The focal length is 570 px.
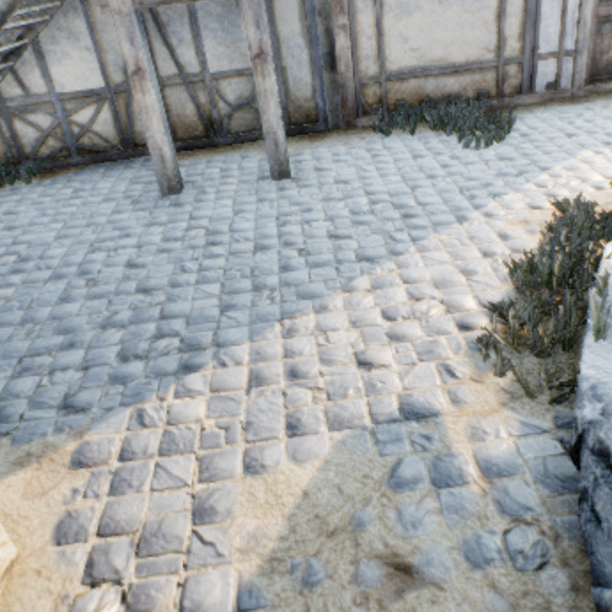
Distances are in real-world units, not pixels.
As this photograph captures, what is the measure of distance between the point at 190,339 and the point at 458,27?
6.37 metres

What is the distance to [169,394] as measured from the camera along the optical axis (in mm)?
3856

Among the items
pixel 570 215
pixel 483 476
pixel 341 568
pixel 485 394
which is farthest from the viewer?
pixel 570 215

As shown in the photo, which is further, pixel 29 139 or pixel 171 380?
pixel 29 139

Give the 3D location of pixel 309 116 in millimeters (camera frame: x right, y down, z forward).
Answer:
(65, -2900, 8492)

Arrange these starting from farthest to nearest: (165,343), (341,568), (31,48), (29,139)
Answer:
(29,139) > (31,48) > (165,343) > (341,568)

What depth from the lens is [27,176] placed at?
8160mm

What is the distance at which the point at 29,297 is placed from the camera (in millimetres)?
5303

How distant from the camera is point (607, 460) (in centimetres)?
256

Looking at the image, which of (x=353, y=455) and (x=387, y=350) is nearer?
(x=353, y=455)

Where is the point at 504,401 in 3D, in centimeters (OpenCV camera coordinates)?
(119, 56, 337)

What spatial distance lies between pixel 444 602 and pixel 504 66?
795 centimetres

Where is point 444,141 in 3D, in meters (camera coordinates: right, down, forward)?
(1.89, -2.26, 7.54)

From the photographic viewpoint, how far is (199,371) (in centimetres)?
402

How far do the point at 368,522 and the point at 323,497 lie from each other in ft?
0.90

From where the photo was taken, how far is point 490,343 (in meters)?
3.77

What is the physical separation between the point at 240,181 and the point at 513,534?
219 inches

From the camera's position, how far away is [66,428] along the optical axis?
3.72 metres

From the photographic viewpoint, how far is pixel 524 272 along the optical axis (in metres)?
4.26

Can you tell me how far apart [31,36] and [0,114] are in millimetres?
1303

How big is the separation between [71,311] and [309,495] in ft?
9.79

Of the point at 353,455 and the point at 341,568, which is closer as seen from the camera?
the point at 341,568

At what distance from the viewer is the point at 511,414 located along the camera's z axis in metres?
3.28
